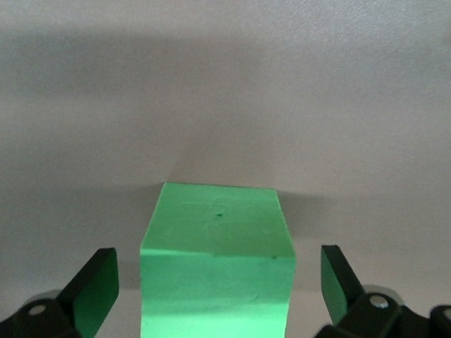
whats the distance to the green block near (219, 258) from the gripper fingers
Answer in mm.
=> 36 mm
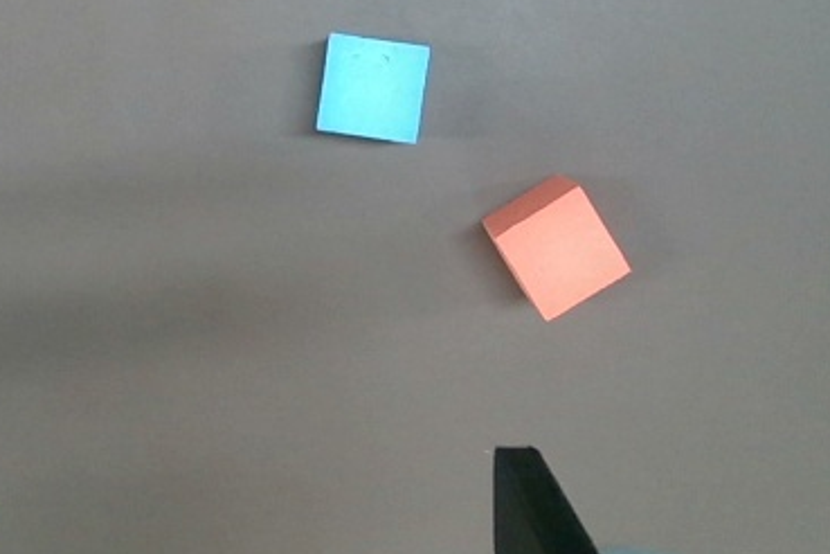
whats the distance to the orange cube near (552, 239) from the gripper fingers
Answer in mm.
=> 401 mm
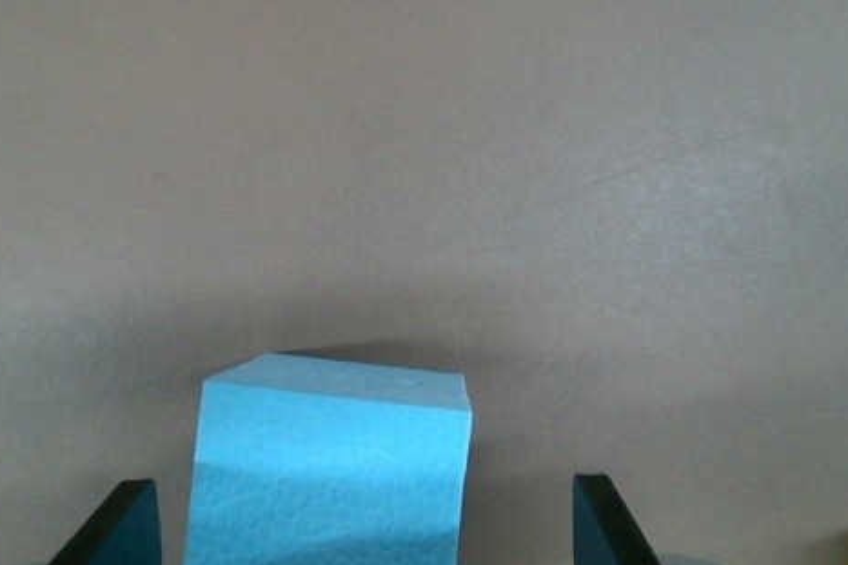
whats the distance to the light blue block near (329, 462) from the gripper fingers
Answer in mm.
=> 19 mm
